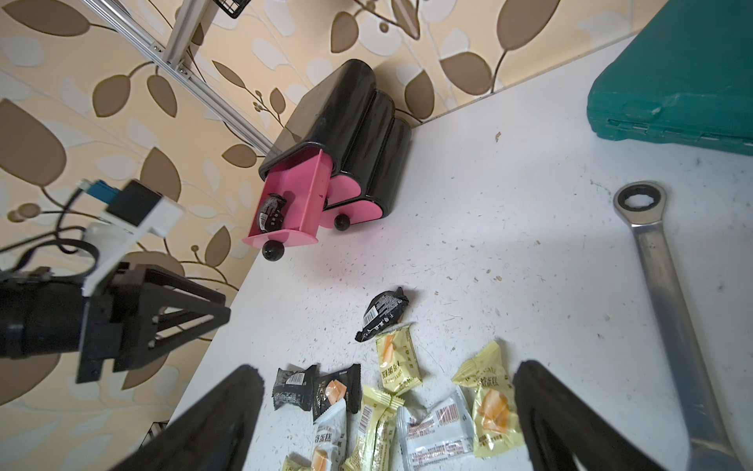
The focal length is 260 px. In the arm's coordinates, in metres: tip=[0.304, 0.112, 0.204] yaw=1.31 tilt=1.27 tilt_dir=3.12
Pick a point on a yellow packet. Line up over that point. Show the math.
Yellow packet: pixel (377, 447)
Where the gripper would land: (522, 437)
Gap right in the picture ≈ -0.135 m
Gap up in the picture ≈ -0.001 m
Picture right, in the arm's axes = (cos(yaw), sin(yaw)) = (cos(1.31), sin(1.31)) = (0.258, 0.966)
Picture up, in the arm's axes = (-sin(yaw), cos(yaw)) = (-0.966, 0.258)
Move = gap right * picture right + gap up * picture up = -0.135 * (0.258, 0.966) + (-0.001) * (-0.966, 0.258) = (-0.034, -0.131) m
Goal = tip + move = (0.304, 0.112) + (-0.034, -0.131) = (0.270, -0.019) m
Distance to move = sqrt((-0.034)^2 + (-0.131)^2) = 0.135 m
Lined up to begin with (within 0.02 m)? 0.135 >= 0.02, so no
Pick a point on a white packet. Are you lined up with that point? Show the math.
White packet: pixel (330, 434)
Where the gripper would land: (522, 437)
Gap right in the picture ≈ -0.204 m
Gap up in the picture ≈ 0.012 m
Picture right, in the arm's axes = (cos(yaw), sin(yaw)) = (cos(1.31), sin(1.31)) = (0.258, 0.966)
Picture up, in the arm's axes = (-sin(yaw), cos(yaw)) = (-0.966, 0.258)
Move = gap right * picture right + gap up * picture up = -0.204 * (0.258, 0.966) + 0.012 * (-0.966, 0.258) = (-0.064, -0.194) m
Goal = tip + move = (0.304, 0.112) + (-0.064, -0.194) = (0.240, -0.082) m
Distance to move = sqrt((-0.064)^2 + (-0.194)^2) = 0.204 m
Lined up (within 0.02 m)? 0.204 >= 0.02, so no
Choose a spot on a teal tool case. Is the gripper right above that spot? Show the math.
Teal tool case: pixel (673, 92)
Where the gripper would land: (522, 437)
Gap right in the picture ≈ 0.202 m
Gap up in the picture ≈ 0.206 m
Picture right, in the arm's axes = (cos(yaw), sin(yaw)) = (cos(1.31), sin(1.31)) = (0.258, 0.966)
Picture up, in the arm's axes = (-sin(yaw), cos(yaw)) = (-0.966, 0.258)
Move = gap right * picture right + gap up * picture up = 0.202 * (0.258, 0.966) + 0.206 * (-0.966, 0.258) = (-0.147, 0.248) m
Goal = tip + move = (0.304, 0.112) + (-0.147, 0.248) = (0.157, 0.360) m
Distance to move = sqrt((-0.147)^2 + 0.248^2) = 0.288 m
Lined up (within 0.02 m)? 0.288 >= 0.02, so no
